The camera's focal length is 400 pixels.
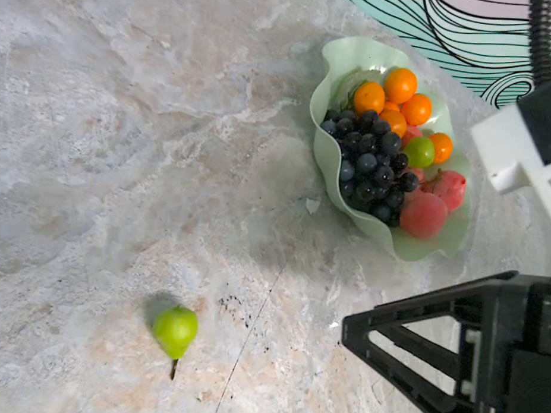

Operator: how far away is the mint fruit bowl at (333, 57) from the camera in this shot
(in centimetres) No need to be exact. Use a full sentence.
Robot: Along the camera's viewing axis, the mint fruit bowl at (333, 57) is 41cm out.
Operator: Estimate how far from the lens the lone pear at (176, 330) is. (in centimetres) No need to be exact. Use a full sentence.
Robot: The lone pear at (176, 330) sits 25cm from the camera.
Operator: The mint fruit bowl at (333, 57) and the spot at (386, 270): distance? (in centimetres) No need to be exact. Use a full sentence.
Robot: The real-world distance between the mint fruit bowl at (333, 57) and the spot at (386, 270) is approximately 21cm.
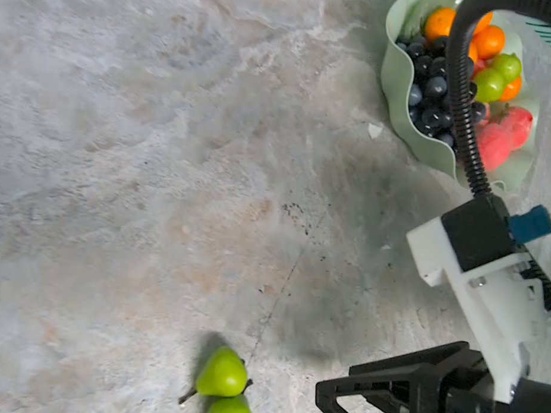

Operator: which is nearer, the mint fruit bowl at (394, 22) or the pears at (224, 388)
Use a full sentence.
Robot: The mint fruit bowl at (394, 22) and the pears at (224, 388) differ in depth, and the closer of them is the pears.
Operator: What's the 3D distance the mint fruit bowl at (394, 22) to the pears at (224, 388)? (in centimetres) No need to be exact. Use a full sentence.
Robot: A straight line from the mint fruit bowl at (394, 22) to the pears at (224, 388) would be 33cm long.
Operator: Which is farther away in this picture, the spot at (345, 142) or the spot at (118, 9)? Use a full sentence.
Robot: From the camera's viewpoint, the farther of the spot at (345, 142) and the spot at (118, 9) is the spot at (345, 142).
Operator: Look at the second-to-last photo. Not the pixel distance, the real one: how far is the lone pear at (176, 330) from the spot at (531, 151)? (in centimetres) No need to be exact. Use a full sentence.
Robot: A string stretched from the lone pear at (176, 330) to the spot at (531, 151) would measure 21cm.
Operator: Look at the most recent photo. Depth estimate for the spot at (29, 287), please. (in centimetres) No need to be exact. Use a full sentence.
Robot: From where the picture was taken, the spot at (29, 287) is about 22cm away.
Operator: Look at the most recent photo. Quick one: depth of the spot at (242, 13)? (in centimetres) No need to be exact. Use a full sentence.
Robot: The camera is separated from the spot at (242, 13) by 37cm.
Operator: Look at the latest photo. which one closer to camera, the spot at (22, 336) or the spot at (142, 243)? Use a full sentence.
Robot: Of the spot at (22, 336) and the spot at (142, 243), the one in front from the camera's view is the spot at (22, 336).
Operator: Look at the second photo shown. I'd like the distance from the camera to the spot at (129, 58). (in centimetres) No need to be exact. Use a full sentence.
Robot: Seen from the camera, the spot at (129, 58) lies at a depth of 30cm.
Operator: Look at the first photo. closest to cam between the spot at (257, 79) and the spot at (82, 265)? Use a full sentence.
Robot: Of the two, the spot at (257, 79) and the spot at (82, 265), the one nearest the camera is the spot at (82, 265).
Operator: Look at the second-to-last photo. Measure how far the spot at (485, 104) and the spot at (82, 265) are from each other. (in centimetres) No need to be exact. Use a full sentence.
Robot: Measured in 3D, the distance from the spot at (485, 104) to the spot at (82, 265) is 70cm.
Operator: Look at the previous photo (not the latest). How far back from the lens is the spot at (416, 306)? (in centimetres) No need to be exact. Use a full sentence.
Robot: From the lens, the spot at (416, 306) is about 19cm away.
